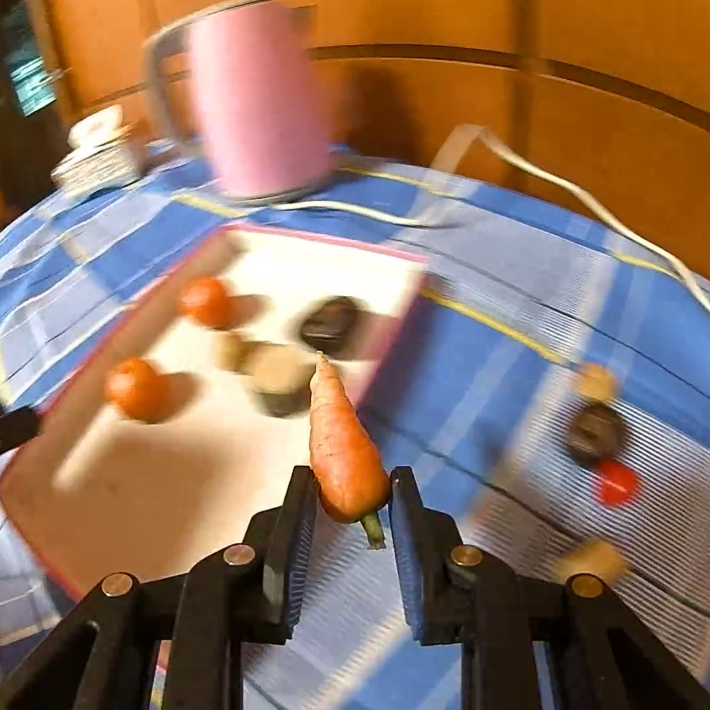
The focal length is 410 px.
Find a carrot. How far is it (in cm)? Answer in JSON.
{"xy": [343, 455], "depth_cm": 11.5}
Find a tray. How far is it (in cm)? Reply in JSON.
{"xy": [106, 493], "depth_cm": 20.7}
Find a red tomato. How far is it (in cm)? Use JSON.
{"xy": [617, 481], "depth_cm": 17.2}
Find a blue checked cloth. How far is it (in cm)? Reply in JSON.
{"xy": [504, 312], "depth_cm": 28.1}
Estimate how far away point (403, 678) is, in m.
0.140
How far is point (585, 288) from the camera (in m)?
0.293
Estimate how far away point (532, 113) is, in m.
0.340
